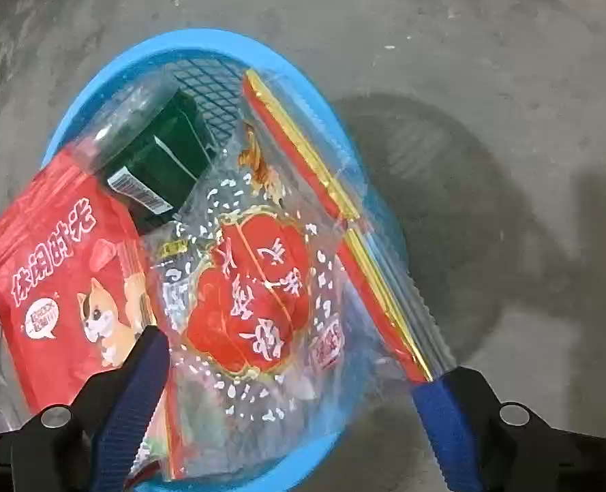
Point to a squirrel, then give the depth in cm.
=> (114, 336), 19.4 centimetres
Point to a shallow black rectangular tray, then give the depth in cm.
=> shallow black rectangular tray not found
